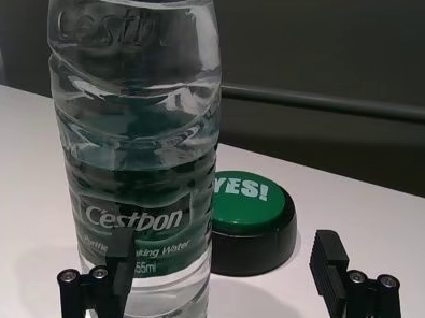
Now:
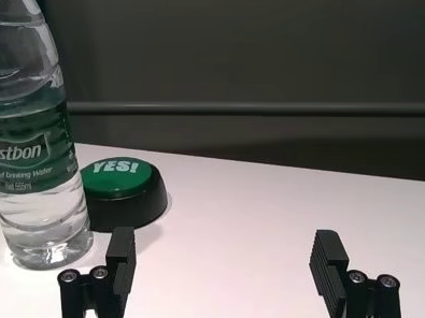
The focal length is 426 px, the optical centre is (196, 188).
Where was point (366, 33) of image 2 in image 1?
out of view
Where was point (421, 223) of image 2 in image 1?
out of view
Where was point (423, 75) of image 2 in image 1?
out of view
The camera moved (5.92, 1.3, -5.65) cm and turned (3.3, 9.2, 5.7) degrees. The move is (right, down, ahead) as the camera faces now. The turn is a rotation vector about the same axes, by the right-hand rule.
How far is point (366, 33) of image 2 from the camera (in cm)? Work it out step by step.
In image 1: out of view, so can't triangulate
Depth ≈ 68.1 cm
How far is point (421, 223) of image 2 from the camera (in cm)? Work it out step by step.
In image 1: out of view, so can't triangulate
Depth ≈ 38.8 cm
